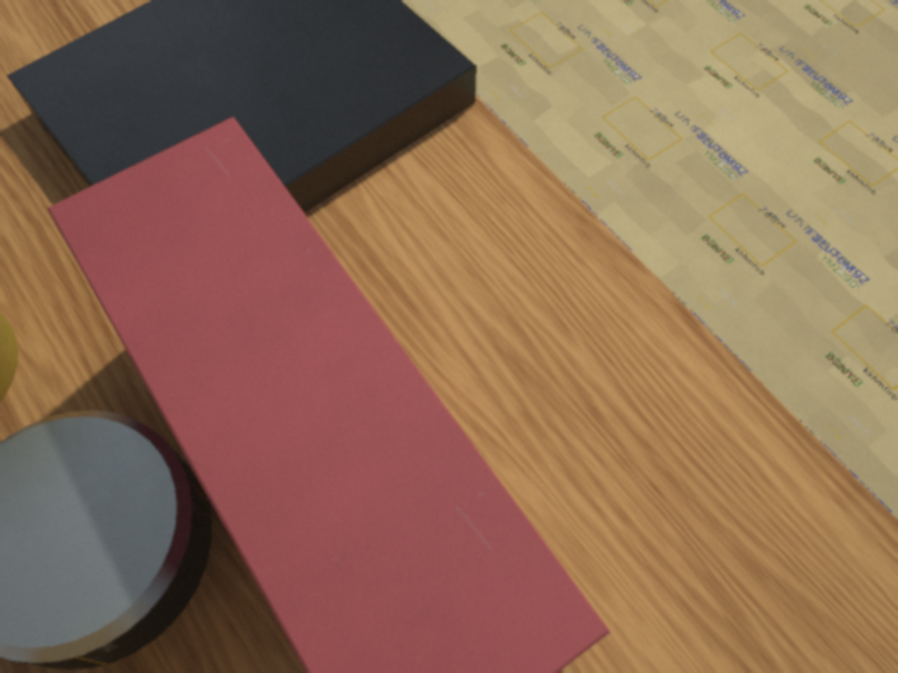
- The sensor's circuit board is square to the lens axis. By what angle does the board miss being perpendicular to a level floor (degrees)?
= 63
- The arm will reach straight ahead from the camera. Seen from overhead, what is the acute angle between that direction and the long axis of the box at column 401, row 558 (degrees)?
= 34
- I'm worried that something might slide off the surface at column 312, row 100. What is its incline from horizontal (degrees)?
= 0
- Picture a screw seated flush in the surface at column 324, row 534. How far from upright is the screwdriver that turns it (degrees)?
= 0
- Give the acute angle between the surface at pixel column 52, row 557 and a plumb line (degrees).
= 90
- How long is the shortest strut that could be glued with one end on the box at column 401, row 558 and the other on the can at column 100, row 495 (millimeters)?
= 8
